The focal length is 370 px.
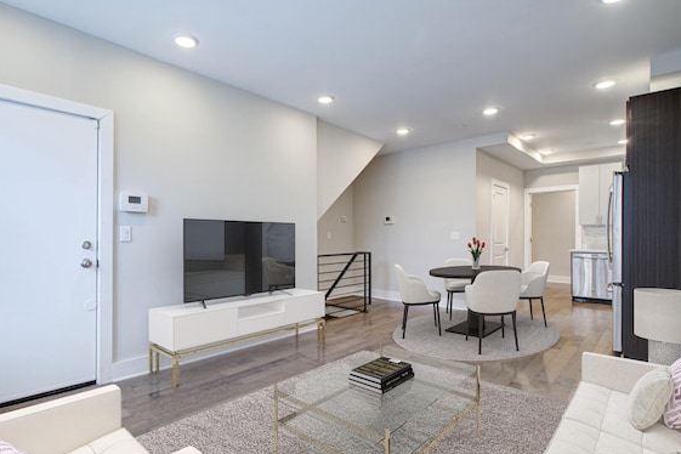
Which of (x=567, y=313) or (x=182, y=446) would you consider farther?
(x=567, y=313)

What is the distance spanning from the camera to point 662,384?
1597 millimetres

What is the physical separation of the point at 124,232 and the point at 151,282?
50 cm

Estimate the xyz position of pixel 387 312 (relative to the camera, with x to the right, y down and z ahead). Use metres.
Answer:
(0.71, 1.31, 5.70)

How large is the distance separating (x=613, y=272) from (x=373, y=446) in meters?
2.88

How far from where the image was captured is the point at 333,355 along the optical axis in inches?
145

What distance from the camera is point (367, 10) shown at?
2656mm

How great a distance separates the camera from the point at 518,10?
106 inches

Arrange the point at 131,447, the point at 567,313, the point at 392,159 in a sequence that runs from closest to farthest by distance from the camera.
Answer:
the point at 131,447 < the point at 567,313 < the point at 392,159

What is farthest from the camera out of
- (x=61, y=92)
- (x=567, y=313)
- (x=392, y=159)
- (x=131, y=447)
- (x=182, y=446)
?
(x=392, y=159)

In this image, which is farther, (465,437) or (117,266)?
(117,266)

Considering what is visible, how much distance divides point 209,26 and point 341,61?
1.18 m

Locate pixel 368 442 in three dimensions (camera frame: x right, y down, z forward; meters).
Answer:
(0.15, 1.20, 2.06)

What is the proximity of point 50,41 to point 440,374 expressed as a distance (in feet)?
11.8

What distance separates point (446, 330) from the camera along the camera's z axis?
4.53 metres

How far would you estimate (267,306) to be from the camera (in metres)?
3.93

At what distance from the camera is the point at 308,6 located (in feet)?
8.55

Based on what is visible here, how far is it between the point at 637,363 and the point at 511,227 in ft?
19.6

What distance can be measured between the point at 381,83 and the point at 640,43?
218cm

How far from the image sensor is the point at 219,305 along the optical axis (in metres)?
3.42

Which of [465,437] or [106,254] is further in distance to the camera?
[106,254]

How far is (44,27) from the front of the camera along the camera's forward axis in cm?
267

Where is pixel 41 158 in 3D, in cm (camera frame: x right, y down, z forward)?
(-222, -51, 268)
